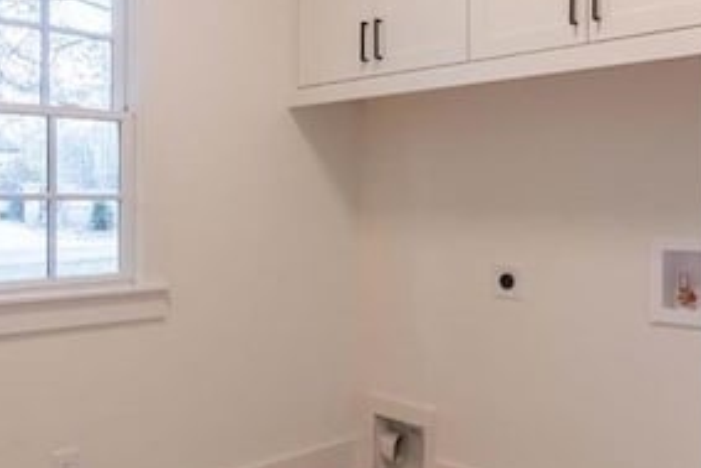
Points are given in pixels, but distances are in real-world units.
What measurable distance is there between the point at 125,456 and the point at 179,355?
359 mm

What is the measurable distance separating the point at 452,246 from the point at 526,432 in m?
0.70

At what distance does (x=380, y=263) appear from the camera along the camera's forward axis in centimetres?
322

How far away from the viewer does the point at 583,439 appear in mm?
2630

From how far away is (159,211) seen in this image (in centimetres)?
261

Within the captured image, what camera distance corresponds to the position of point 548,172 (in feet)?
8.83

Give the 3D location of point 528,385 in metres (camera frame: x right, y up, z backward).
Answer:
(0.61, -0.51, -2.77)

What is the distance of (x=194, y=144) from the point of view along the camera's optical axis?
8.87 ft

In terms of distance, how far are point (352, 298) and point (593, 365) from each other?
40.8 inches

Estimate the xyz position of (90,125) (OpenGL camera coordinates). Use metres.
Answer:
(-0.83, 0.35, -2.49)

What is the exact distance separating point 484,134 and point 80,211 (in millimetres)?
1416

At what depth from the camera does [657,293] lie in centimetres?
243

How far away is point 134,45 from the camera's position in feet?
8.30

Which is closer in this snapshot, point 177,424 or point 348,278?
point 177,424

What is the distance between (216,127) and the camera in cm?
277

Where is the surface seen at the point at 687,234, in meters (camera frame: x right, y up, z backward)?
(0.99, 0.00, -2.36)

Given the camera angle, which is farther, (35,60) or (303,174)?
(303,174)

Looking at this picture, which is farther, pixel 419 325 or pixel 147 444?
pixel 419 325

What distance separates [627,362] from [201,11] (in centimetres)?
181

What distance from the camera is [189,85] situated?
2.68m

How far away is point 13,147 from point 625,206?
1.87 m
